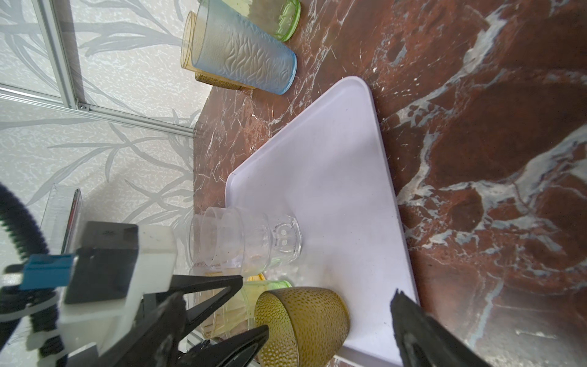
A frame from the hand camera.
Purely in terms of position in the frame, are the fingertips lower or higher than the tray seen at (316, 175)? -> lower
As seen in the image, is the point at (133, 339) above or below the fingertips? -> below
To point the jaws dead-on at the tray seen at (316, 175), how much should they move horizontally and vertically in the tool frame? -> 4.3 cm to the right; 2.3 cm down
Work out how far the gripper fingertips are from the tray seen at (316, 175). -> 19.0 cm
